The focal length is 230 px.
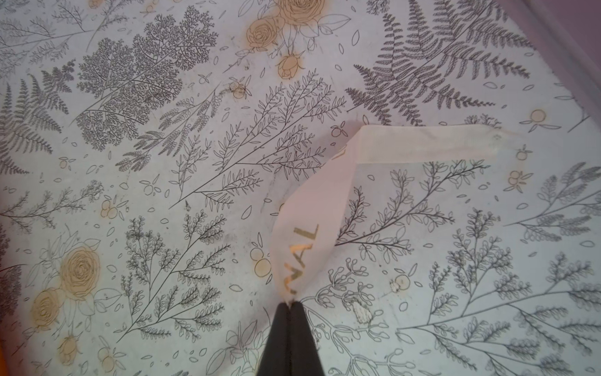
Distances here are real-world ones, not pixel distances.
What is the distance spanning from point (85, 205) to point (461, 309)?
295 millimetres

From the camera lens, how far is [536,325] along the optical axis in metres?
0.14

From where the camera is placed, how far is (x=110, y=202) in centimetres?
19.3

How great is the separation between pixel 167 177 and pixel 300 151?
0.367ft

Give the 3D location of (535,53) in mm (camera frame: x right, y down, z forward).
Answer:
(160, -86, 165)

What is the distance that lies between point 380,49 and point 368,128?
0.06 meters

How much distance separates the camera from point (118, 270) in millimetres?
184

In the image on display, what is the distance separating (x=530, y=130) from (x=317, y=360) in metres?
0.19

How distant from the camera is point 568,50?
0.17 m

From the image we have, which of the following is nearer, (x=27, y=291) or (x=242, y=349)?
(x=242, y=349)

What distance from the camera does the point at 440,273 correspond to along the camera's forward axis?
0.15 meters

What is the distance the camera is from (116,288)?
18.2 cm

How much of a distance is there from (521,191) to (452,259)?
60mm

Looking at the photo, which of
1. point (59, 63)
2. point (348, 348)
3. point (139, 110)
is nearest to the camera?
point (348, 348)

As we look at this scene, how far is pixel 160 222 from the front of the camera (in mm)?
185

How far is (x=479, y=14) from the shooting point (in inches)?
6.86

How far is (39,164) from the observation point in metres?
0.21

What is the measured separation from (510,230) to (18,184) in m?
0.40

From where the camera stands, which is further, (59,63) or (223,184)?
(59,63)

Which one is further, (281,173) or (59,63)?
(59,63)

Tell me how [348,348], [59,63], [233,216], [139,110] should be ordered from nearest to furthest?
[348,348]
[233,216]
[139,110]
[59,63]

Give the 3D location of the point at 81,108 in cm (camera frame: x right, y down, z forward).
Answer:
(-20.8, -7.1, 21.1)

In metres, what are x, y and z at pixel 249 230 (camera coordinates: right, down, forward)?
(-0.039, 0.029, 0.174)
